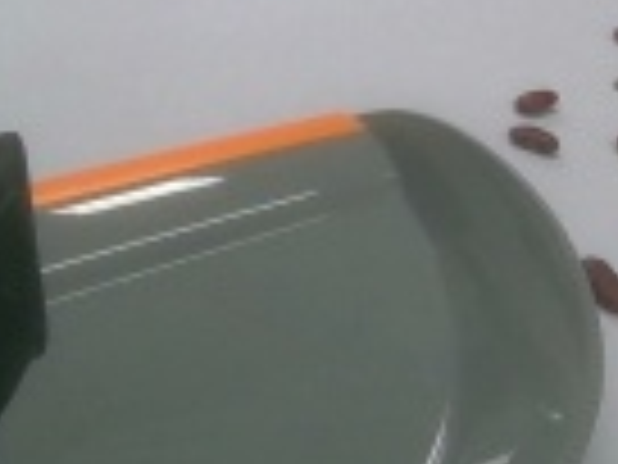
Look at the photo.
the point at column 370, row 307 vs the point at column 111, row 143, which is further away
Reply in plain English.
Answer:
I think the point at column 111, row 143.
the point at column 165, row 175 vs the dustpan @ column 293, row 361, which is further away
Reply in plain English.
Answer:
I think the point at column 165, row 175.
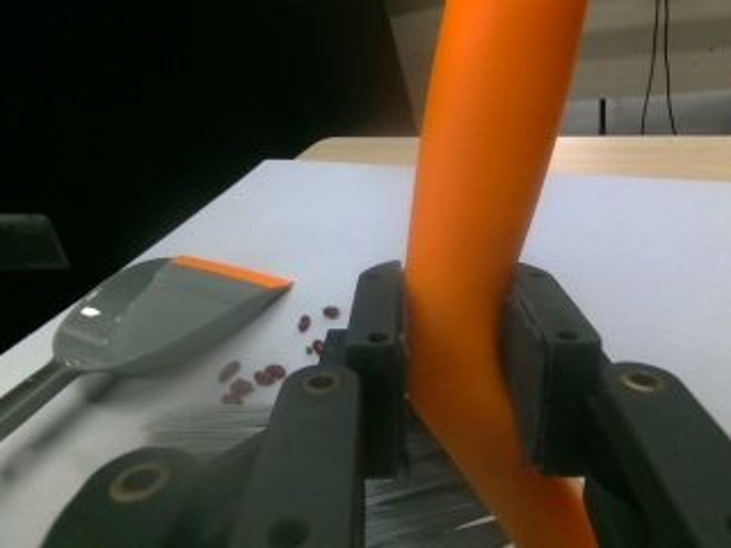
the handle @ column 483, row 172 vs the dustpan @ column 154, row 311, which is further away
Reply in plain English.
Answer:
I think the dustpan.
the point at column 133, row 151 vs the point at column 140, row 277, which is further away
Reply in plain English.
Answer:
I think the point at column 133, row 151.
